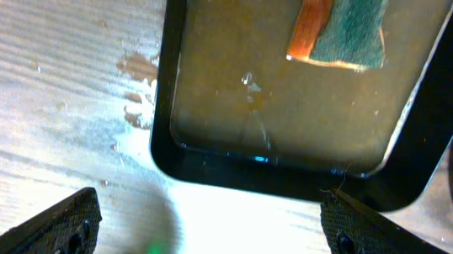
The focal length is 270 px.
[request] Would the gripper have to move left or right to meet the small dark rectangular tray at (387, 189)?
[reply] right
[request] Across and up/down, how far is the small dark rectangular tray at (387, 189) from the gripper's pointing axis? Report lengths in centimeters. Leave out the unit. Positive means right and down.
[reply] (13.2, 7.2)
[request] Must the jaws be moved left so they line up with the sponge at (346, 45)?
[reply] no
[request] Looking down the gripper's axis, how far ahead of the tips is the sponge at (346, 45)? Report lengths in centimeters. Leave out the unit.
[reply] 8.8
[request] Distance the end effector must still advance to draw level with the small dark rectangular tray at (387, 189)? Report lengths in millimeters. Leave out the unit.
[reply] 83
